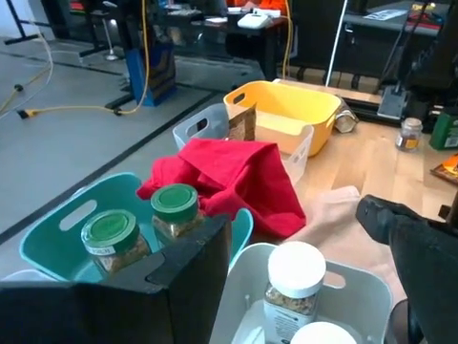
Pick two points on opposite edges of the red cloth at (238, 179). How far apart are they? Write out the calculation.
True size ≈ 19.9 cm
Edge pixels: (162, 157), (296, 197)
Apparent size = √((296 - 162)² + (197 - 157)²) = 140 px
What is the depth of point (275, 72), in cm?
267.0
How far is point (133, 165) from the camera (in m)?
2.152
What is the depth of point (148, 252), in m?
0.302
